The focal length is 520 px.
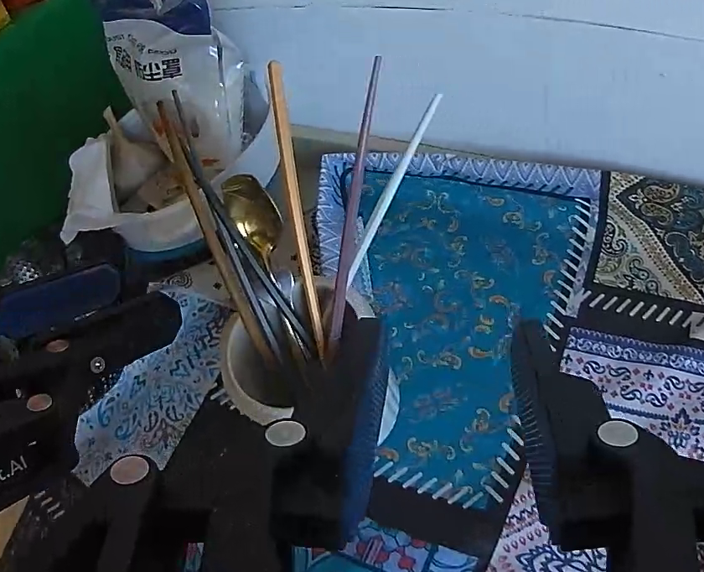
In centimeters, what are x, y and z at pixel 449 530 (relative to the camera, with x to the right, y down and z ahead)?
(5.2, 14.9, 28.4)

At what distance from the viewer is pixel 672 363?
29.2cm

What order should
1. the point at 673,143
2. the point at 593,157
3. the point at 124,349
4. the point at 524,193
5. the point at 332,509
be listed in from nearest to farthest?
the point at 332,509, the point at 124,349, the point at 673,143, the point at 593,157, the point at 524,193

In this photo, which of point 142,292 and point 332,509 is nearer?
point 332,509

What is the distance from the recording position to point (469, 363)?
0.34m

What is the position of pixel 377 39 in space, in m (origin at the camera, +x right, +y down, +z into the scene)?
(0.015, -0.180, 0.351)

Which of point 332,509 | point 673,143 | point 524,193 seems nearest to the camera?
point 332,509

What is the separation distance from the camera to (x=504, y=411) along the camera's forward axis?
0.32 m

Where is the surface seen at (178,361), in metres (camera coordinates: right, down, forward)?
(-0.145, 0.065, 0.411)

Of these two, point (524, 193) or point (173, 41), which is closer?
point (173, 41)

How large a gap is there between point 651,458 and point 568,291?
306 mm

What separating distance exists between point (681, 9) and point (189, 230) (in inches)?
13.95

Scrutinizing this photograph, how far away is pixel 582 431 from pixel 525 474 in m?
0.24

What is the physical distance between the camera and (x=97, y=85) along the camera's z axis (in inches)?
17.22

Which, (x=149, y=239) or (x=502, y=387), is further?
(x=149, y=239)

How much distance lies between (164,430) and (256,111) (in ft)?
0.86

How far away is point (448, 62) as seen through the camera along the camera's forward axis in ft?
1.10

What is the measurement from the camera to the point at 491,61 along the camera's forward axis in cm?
31.9

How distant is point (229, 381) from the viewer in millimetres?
278

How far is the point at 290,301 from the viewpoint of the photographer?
303 mm

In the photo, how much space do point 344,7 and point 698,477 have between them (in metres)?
0.37

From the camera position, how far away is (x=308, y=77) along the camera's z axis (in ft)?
1.37

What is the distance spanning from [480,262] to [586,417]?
12.39 inches
